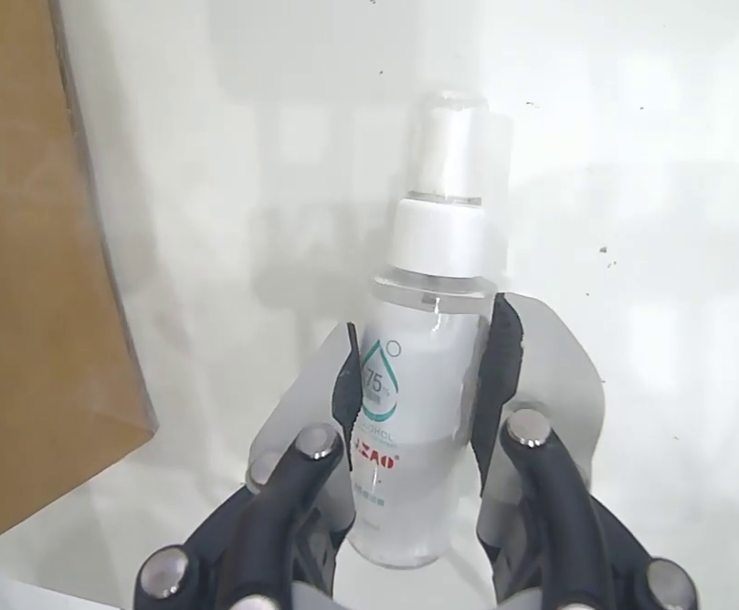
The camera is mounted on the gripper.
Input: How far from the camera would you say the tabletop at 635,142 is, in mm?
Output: 120 mm
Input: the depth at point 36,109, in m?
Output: 0.175 m
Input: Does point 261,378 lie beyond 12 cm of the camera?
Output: Yes
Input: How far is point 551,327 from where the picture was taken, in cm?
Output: 10.2 cm
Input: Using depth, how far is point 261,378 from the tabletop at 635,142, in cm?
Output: 15.8 cm
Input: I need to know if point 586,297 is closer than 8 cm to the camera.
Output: No
